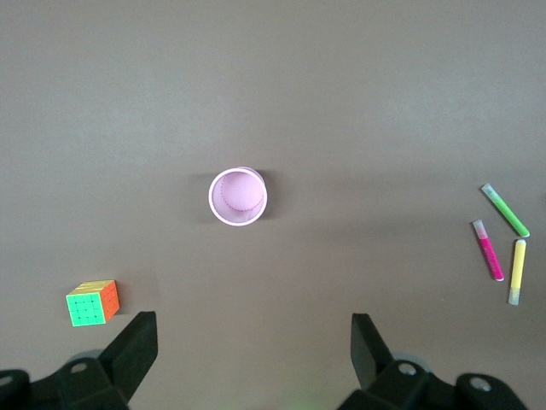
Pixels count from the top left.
dist pixel <366, 196> to pixel <102, 281> in cm? Tell me briefly.

Pixel <366, 196> and pixel <102, 281> are 52.4 cm apart.

If I drew a straight line from pixel <186, 267> to pixel <428, 38>, how long would it be in cm? Tell me briefly.

Taking depth into account, pixel <186, 267> and pixel <428, 38> are 59.6 cm apart.

How far do you reckon pixel <226, 274> is from pixel <251, 277> in cm? Tell me briefly.

Going straight from pixel <226, 274> to pixel <251, 277> covers 4.7 cm.

